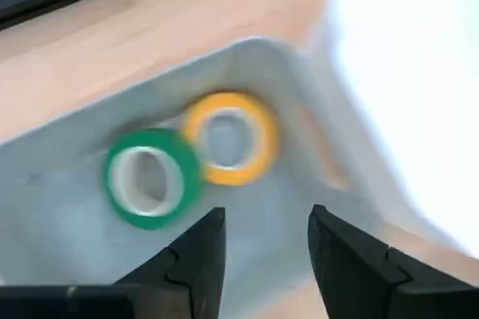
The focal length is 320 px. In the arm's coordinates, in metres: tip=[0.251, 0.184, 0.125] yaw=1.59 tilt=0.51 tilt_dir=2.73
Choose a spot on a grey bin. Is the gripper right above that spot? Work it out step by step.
Grey bin: at (39, 208)
Spot straight below the gripper: (212, 207)
Gap right in the image ≈ -0.114 m
Gap up in the image ≈ 0.000 m
Image right, in the arm's axes = (cos(yaw), sin(yaw)) = (cos(1.59), sin(1.59)) = (-0.019, 1.000)
Image up, in the arm's axes = (-sin(yaw), cos(yaw)) = (-1.000, -0.019)
Move = gap right × image right + gap up × image up = -0.114 × (-0.019, 1.000) + 0.000 × (-1.000, -0.019) = (0.002, -0.114) m
New position = tip + move = (0.251, 0.184) + (0.002, -0.114) = (0.253, 0.070) m
Length of the move = √(0.002² + (-0.114)²) = 0.114 m
Lined up (within 0.02 m)? 0.114 ≥ 0.02, so no
